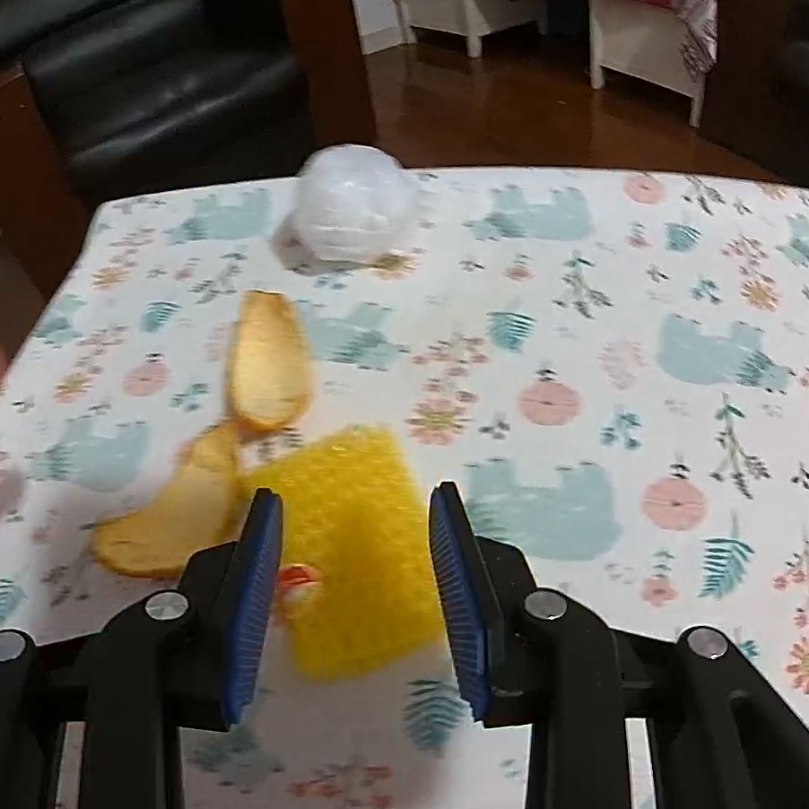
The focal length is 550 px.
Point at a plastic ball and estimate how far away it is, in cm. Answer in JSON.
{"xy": [353, 212], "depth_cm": 24.1}
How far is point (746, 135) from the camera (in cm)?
104.7
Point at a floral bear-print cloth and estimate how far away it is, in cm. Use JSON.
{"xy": [688, 389], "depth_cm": 19.0}
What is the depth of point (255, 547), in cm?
9.8
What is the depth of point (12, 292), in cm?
129.8
